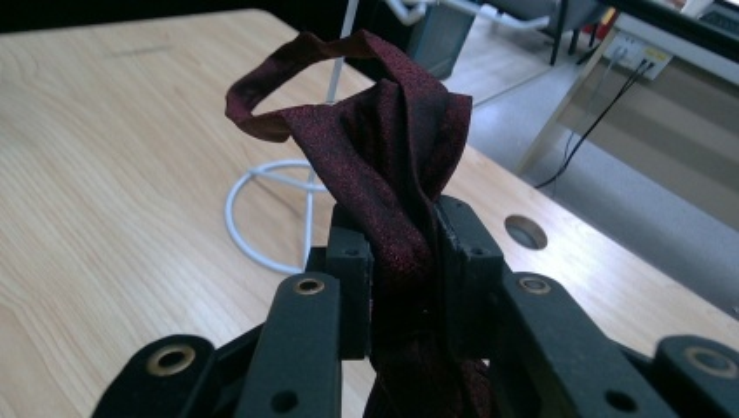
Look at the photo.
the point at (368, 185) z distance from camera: 9.0 centimeters
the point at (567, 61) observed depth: 312.9 centimeters
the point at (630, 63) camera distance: 112.0 centimeters
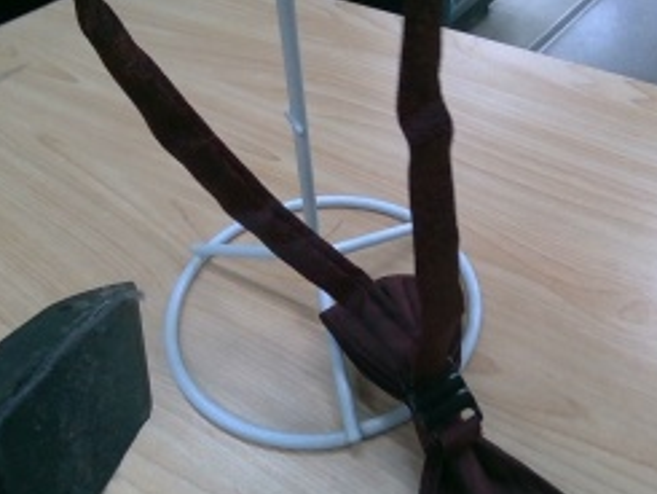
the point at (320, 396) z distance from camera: 22.6 centimeters
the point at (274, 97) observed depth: 37.8 centimeters
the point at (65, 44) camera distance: 45.8 centimeters
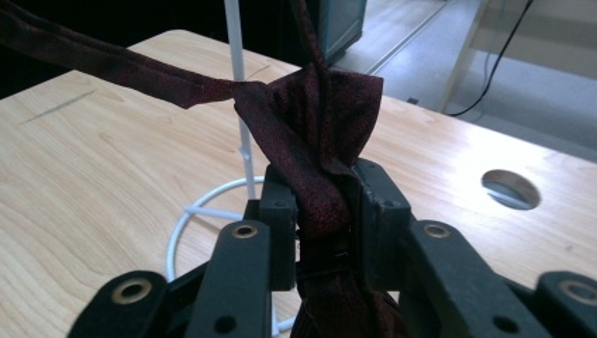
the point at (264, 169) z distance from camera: 29.4 centimeters
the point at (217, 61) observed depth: 44.7 centimeters
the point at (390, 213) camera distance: 7.4 centimeters
